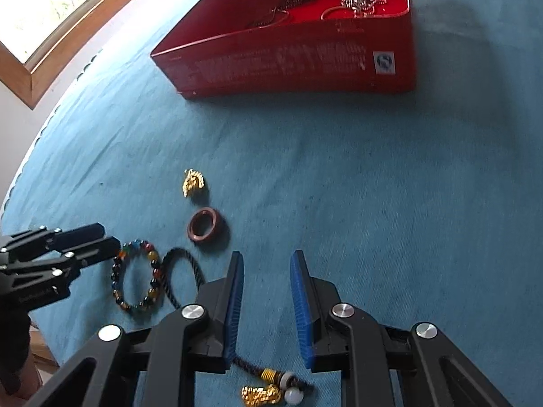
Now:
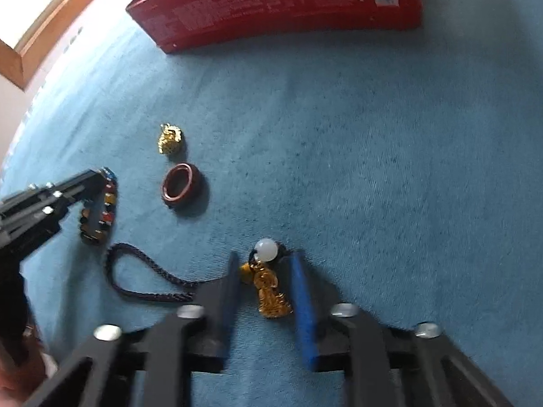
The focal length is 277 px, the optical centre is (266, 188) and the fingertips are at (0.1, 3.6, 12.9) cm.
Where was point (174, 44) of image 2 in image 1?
[194, 92]
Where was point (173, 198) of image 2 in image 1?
[199, 237]
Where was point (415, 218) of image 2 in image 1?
[399, 260]
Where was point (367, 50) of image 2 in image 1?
[366, 114]
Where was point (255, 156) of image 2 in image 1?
[270, 206]
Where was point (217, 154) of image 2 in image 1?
[237, 202]
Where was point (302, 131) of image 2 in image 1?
[311, 186]
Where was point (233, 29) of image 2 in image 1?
[250, 85]
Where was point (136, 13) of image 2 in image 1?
[159, 60]
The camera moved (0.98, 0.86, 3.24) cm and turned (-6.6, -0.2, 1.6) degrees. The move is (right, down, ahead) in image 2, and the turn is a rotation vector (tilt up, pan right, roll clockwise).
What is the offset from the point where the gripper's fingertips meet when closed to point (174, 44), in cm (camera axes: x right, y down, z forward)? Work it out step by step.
In image 1: (194, 92)
Lens distortion: too large to triangulate
Depth ~ 23.4 cm
Right of the camera ~ -8.9 cm
Down from the camera ~ -14.1 cm
From the fingertips = (right, down, depth) - fingertips = (-8.9, -14.1, 23.4) - (0.1, 3.6, 12.9) = (-9.0, -17.7, 10.5) cm
If I closed now, would that point be between the fingertips? no
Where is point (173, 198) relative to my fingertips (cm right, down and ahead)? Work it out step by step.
In image 1: (199, 237)
Lens distortion: small
Without the rotation = (199, 237) rotated by (6.6, 0.2, -1.6) degrees = (202, 206)
Disparity in x = 202 - 173 = 29 px
Pixels from centre = 202 - 266 = -64 px
Depth = (focal length * move right - pixels from centre * move ahead) / disparity = (277 * 0.98 - (-64) * 3.24) / 29 = (271.46 - (-207.36)) / 29 = 478.82 / 29 = 16.5 cm
Right of the camera ~ -5.7 cm
Down from the camera ~ 0.6 cm
From the fingertips = (right, down, depth) - fingertips = (-5.7, 0.6, 16.5) - (0.1, 3.6, 12.9) = (-5.8, -3.0, 3.6) cm
If I closed now, would that point be between the fingertips? no
